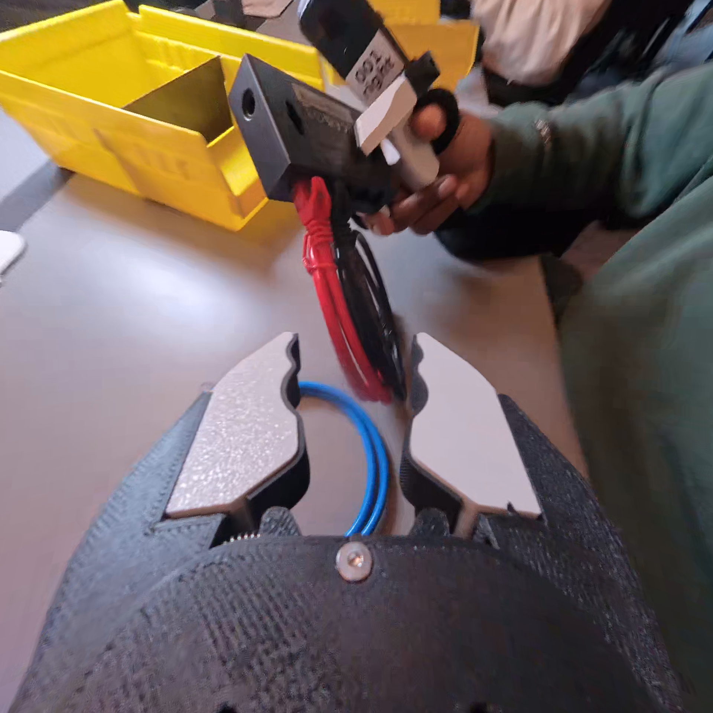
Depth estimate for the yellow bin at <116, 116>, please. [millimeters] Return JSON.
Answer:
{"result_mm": 256}
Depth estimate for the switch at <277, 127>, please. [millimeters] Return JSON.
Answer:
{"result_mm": 127}
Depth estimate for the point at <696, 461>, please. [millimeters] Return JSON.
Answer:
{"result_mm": 178}
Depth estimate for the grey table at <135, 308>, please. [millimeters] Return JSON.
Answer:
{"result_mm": 276}
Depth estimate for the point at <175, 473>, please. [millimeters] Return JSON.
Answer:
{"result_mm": 68}
